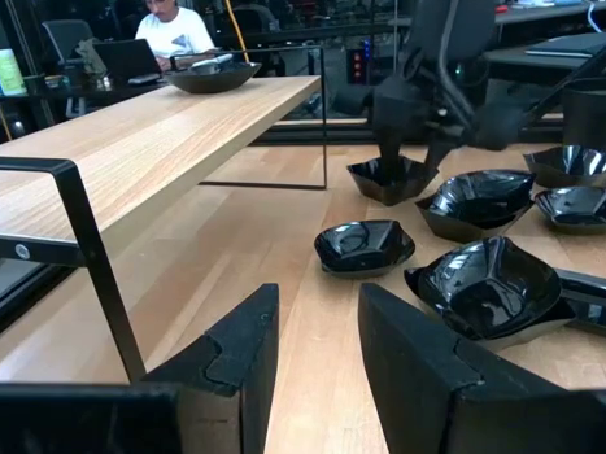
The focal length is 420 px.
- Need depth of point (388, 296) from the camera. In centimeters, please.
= 9.9
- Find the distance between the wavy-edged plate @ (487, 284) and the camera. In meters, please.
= 0.312
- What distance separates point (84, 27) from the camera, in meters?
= 2.254
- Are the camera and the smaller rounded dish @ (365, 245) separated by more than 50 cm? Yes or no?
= No.
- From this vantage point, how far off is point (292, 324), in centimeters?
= 32.7
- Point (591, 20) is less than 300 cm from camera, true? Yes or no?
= Yes.
